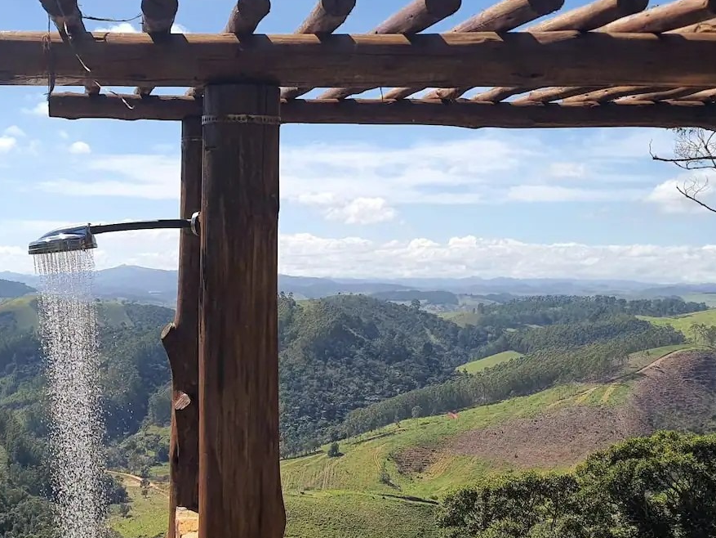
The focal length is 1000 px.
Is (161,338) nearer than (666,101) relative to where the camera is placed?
No

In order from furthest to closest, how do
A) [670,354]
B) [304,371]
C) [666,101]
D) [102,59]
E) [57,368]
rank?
[304,371]
[670,354]
[57,368]
[666,101]
[102,59]

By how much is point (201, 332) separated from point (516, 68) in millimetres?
988

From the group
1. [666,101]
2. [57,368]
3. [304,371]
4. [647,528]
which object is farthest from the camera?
[304,371]

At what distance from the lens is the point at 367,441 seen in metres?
52.1

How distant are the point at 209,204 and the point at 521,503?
56.0 feet

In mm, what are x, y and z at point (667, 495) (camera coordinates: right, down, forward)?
(5111, 3733, 16025)

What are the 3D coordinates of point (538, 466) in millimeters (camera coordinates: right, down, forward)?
(7835, 8575, 42615)

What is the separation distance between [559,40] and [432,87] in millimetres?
338

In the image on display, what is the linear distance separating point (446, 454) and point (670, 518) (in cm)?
3195

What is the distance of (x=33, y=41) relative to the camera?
7.71ft

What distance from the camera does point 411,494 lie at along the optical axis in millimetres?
42884

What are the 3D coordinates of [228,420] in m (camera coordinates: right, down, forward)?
(-0.30, 0.36, 2.36)

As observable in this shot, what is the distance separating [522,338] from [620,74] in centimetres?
7771

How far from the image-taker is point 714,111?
3.53 meters

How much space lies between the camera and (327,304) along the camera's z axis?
69.7 meters

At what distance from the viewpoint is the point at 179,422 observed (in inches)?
166

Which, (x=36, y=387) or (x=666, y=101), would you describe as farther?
(x=36, y=387)

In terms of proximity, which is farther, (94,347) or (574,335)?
(574,335)

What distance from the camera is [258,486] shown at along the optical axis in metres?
2.39

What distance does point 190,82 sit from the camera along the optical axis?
2437 mm

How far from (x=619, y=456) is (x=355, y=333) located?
51.8 m

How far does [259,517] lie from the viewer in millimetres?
2402
